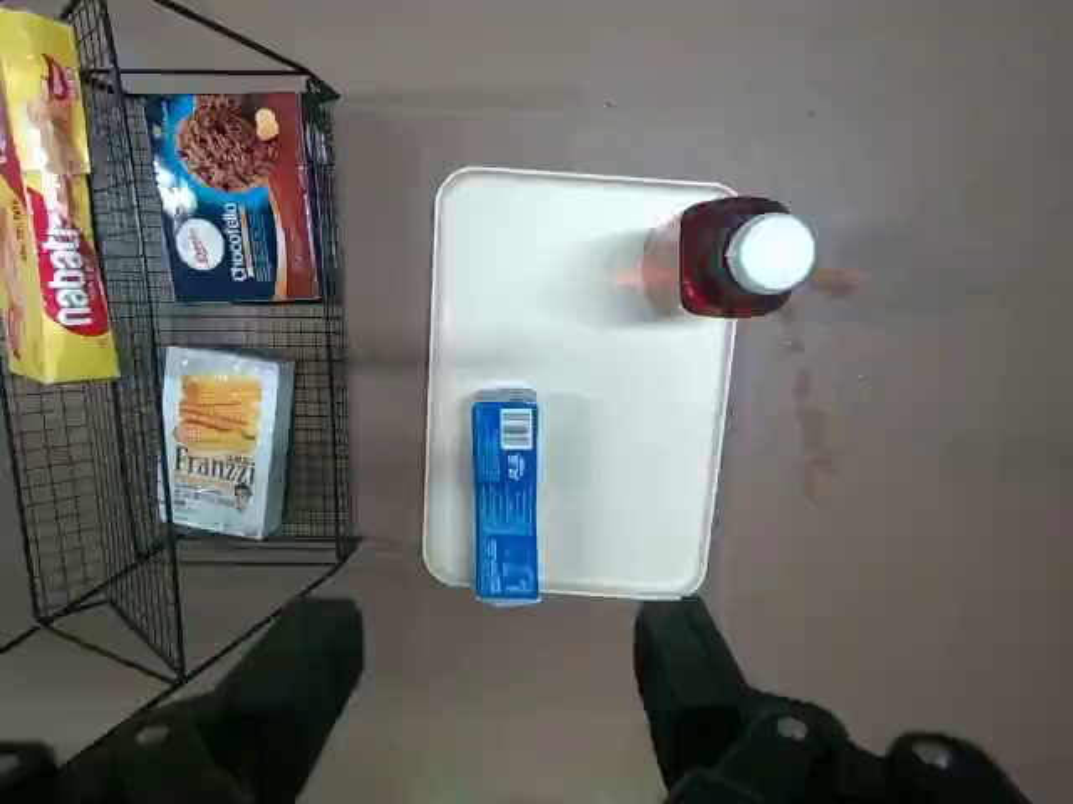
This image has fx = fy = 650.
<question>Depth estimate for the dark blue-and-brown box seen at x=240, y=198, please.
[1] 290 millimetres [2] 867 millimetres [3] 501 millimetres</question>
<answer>[3] 501 millimetres</answer>
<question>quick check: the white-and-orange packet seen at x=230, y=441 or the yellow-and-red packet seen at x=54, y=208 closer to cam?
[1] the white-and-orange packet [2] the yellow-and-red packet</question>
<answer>[2] the yellow-and-red packet</answer>
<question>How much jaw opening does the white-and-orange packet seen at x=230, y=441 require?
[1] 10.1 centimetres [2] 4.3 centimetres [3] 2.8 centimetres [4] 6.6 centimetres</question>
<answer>[1] 10.1 centimetres</answer>
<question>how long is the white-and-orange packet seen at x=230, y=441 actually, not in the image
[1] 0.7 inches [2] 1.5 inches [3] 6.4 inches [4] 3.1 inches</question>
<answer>[3] 6.4 inches</answer>
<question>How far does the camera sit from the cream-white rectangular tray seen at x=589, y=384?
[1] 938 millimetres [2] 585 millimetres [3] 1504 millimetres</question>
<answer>[2] 585 millimetres</answer>
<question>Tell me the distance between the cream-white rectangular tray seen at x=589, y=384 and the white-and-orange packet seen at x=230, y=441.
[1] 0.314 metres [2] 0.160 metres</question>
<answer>[1] 0.314 metres</answer>
